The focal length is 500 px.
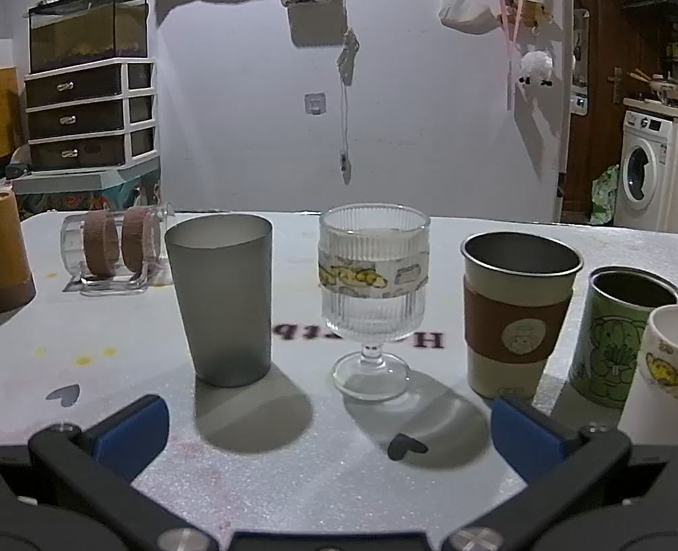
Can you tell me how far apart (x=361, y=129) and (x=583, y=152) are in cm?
250.3

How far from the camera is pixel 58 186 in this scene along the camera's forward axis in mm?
1141

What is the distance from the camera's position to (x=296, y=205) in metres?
1.400

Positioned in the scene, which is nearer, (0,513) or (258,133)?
(0,513)

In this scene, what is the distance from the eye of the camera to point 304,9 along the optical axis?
1.181 metres

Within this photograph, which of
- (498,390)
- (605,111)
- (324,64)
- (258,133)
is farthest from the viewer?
(605,111)

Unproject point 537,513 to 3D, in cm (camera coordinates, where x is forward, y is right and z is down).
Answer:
(6.2, 2.9, 3.4)

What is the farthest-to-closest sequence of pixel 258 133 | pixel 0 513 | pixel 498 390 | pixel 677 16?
pixel 677 16 → pixel 258 133 → pixel 498 390 → pixel 0 513

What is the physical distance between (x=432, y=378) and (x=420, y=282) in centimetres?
9.1

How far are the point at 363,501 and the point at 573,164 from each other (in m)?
3.454

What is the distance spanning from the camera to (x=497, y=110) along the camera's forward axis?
1213 millimetres

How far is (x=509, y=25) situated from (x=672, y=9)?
2.202 meters

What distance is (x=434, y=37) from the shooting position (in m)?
1.165

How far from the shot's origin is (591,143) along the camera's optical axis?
3075 millimetres

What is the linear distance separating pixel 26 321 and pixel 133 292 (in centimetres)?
12.3

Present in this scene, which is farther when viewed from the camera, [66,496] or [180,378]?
[180,378]

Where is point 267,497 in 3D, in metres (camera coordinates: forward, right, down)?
(0.259, -0.040, 0.125)

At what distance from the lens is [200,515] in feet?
0.799

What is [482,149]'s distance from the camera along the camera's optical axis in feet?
4.135

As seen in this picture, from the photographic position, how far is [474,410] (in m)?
0.328

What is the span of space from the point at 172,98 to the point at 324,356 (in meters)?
1.193

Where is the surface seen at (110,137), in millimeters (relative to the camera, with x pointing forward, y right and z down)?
(1158, -591, -358)

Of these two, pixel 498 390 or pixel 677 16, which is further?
pixel 677 16
